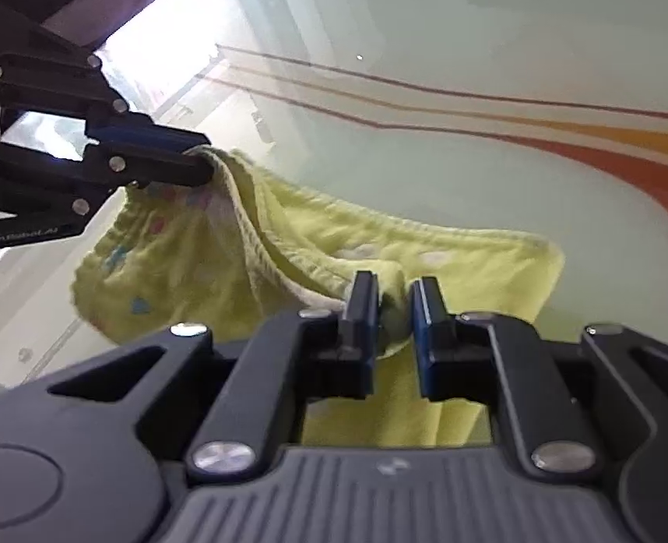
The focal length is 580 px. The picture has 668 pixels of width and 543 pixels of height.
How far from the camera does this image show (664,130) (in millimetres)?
243

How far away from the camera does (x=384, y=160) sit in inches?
11.87

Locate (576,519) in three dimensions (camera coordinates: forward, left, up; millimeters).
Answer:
(54, -25, -28)

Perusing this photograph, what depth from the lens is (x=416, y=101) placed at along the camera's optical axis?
0.322 meters

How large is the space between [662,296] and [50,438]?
212 millimetres

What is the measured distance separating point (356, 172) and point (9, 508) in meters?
0.266

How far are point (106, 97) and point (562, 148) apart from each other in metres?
0.229

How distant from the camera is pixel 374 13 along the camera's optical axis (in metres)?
0.403

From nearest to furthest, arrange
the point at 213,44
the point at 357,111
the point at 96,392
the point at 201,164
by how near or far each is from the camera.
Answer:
the point at 96,392
the point at 201,164
the point at 357,111
the point at 213,44

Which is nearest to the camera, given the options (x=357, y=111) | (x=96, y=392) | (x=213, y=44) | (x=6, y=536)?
(x=6, y=536)

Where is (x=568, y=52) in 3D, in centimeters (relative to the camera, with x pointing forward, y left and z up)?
(29.9, -13.7, 12.5)

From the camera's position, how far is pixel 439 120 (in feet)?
1.005

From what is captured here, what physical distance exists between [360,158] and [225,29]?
0.838 feet

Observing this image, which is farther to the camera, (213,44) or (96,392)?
(213,44)

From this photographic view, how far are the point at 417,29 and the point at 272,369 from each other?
0.343 meters

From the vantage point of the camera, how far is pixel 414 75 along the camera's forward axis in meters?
0.338

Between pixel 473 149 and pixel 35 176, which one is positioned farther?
pixel 473 149

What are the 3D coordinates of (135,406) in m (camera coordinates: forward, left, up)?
(0.070, 0.025, -0.018)

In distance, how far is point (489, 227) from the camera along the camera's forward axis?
25.3cm

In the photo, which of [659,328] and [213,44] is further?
[213,44]

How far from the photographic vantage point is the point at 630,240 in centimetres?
21.9

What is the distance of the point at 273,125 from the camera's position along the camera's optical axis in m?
0.359

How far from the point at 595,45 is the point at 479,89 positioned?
0.078 m
